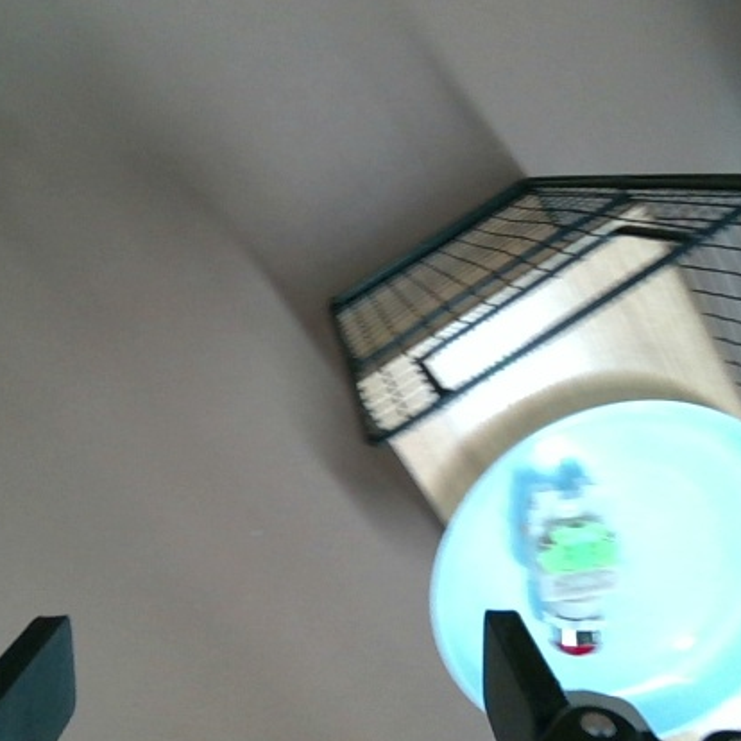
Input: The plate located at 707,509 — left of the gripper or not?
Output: no
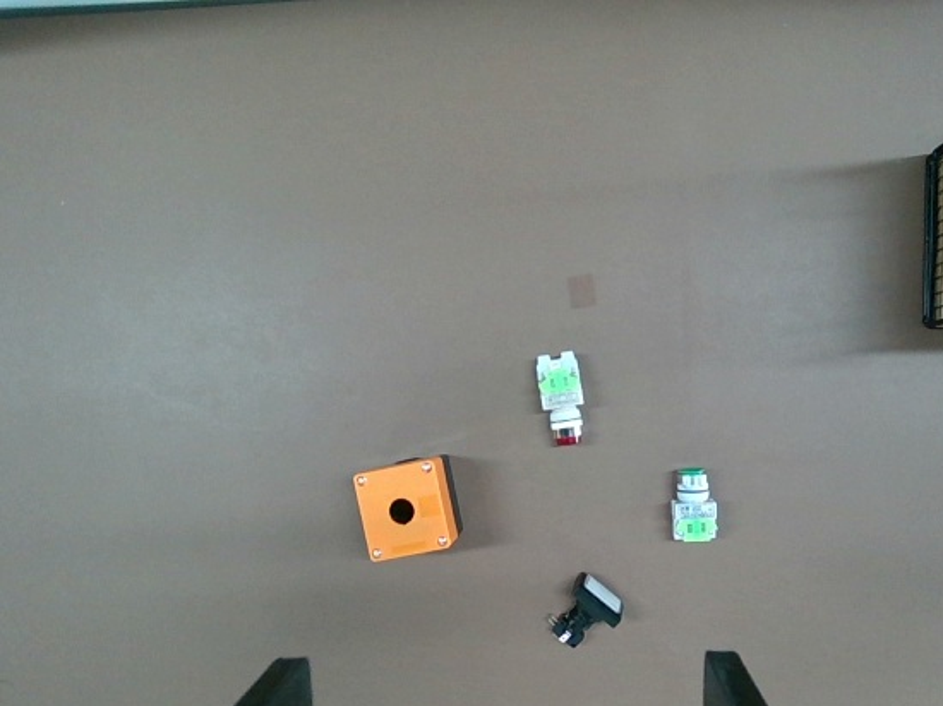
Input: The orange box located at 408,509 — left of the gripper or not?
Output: yes
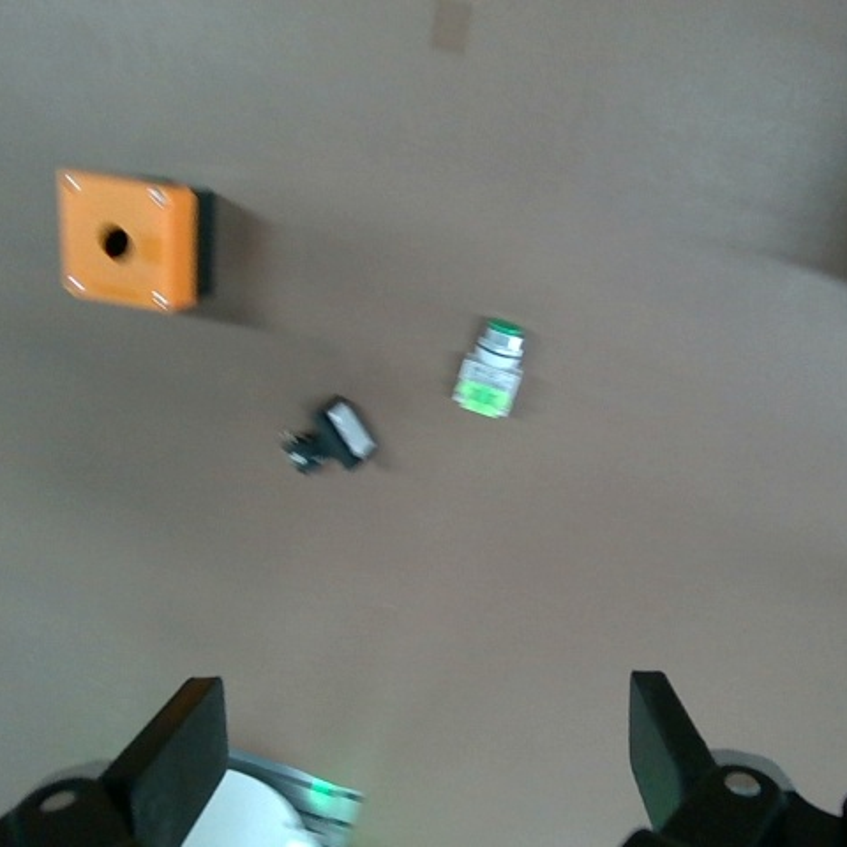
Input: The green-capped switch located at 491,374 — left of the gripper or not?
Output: no
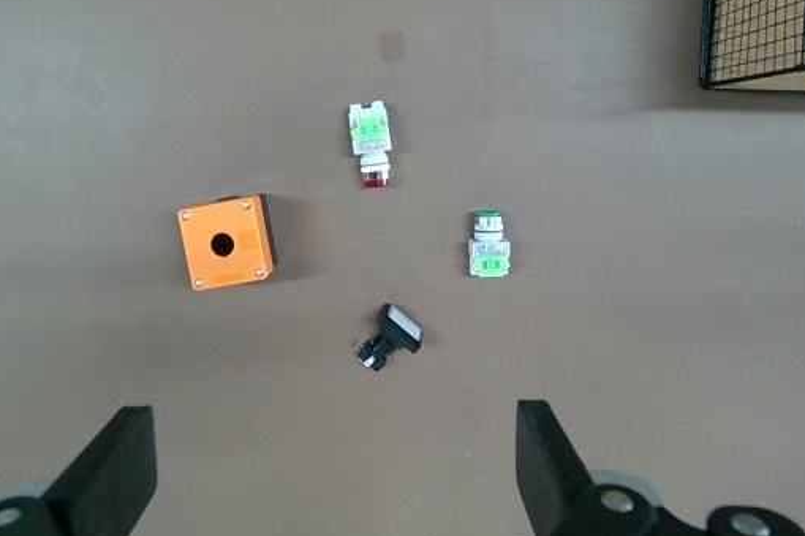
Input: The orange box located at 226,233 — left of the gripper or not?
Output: yes
